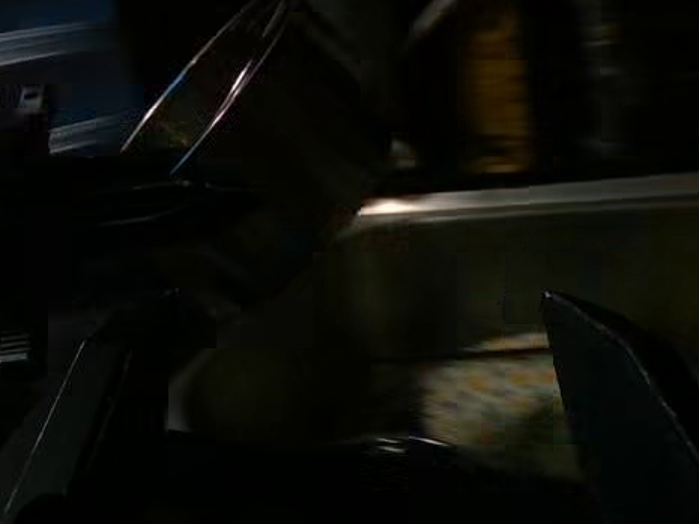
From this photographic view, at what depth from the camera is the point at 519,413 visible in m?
0.511

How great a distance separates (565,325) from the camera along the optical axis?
0.104 m

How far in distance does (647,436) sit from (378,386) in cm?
50.8

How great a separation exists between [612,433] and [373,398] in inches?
19.33

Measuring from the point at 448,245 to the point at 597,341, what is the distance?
1.597 feet

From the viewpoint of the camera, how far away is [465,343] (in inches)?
23.48

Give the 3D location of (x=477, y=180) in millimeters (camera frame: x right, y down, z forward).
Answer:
(119, -76, 573)

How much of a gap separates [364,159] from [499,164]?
388 millimetres

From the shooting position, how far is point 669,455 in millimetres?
76

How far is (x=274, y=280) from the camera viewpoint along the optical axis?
8.35 inches

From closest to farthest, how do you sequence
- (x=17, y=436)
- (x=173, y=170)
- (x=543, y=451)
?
1. (x=17, y=436)
2. (x=173, y=170)
3. (x=543, y=451)

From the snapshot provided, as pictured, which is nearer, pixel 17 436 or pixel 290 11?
pixel 17 436

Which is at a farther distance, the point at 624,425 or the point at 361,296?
the point at 361,296

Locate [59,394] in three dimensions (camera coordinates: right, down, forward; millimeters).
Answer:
(-36, 16, 74)

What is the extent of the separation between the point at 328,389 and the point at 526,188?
0.825ft

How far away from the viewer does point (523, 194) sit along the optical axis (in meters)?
0.547

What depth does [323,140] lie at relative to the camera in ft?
0.633

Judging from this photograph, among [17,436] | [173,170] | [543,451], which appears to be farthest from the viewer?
[543,451]

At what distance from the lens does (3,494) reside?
6.4 centimetres

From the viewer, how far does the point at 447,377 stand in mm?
563

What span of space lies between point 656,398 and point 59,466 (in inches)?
2.79

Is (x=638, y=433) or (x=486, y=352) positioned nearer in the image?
(x=638, y=433)

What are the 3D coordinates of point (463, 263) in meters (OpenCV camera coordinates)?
(0.106, 0.001, 0.578)
